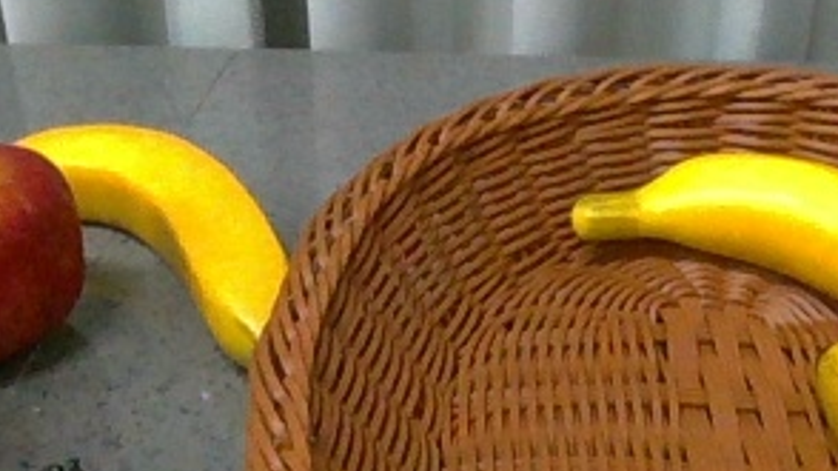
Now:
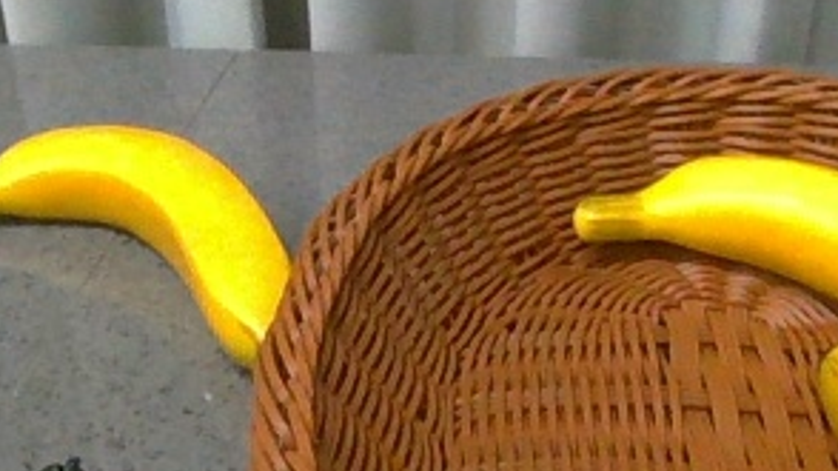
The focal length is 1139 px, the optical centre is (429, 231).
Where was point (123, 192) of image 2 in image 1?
[121, 190]
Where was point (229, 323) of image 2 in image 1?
[227, 322]
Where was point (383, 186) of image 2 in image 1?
[380, 185]
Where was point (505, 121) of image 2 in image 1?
[503, 119]
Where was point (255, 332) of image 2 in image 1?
[251, 331]
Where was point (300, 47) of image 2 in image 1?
[299, 45]
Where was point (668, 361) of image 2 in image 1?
[666, 359]
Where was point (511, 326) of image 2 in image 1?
[509, 325]
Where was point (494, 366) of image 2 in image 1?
[492, 365]
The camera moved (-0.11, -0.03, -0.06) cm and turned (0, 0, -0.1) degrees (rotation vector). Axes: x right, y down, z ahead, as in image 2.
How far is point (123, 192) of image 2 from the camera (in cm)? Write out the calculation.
In image 1: (121, 190)
Lens distortion: small
Without the rotation = (121, 190) rotated by (0, 0, 0.1) degrees = (121, 189)
Shift in y = 189 - 192 = -3 px, too small to triangulate
Depth by eye: about 42.9 cm
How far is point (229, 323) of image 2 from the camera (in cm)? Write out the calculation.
In image 1: (227, 322)
Lens distortion: small
Without the rotation = (227, 322) rotated by (0, 0, 0.1) degrees = (227, 322)
Shift in x = 227 - 229 = -2 px, too small to triangulate
Depth by eye: about 36.7 cm
